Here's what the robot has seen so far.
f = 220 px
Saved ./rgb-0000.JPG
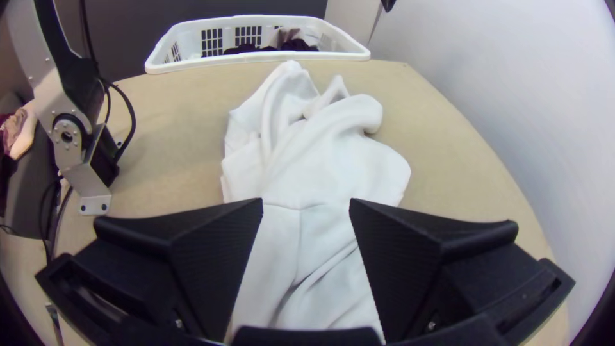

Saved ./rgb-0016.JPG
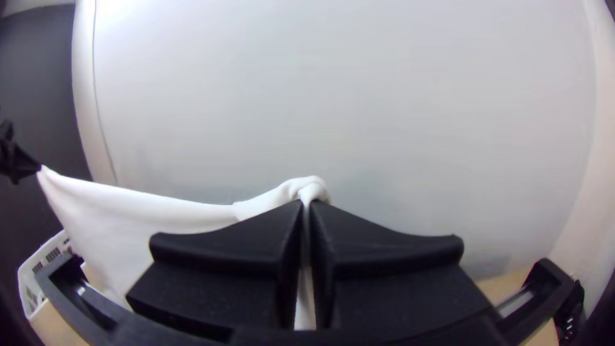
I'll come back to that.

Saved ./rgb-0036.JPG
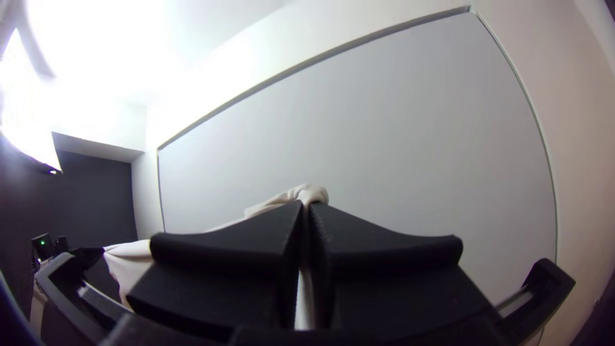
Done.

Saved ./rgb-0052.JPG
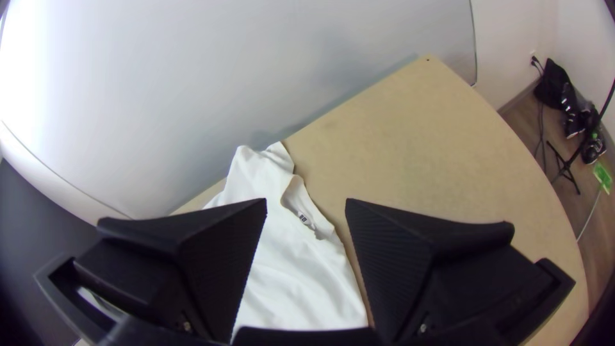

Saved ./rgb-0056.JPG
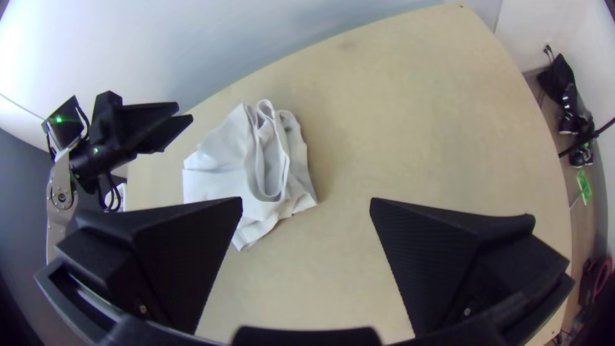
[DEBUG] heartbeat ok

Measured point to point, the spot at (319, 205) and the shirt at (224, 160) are 198 millimetres apart.
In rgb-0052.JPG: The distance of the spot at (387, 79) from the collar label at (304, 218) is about 363 millimetres.
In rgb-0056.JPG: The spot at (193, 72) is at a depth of 578 millimetres.
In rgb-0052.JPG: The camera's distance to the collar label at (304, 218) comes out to 394 millimetres.
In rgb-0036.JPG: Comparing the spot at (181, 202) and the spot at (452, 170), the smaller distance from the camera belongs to the spot at (452, 170).
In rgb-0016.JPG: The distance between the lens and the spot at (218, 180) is 518 millimetres.
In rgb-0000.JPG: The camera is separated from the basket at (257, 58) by 414 millimetres.
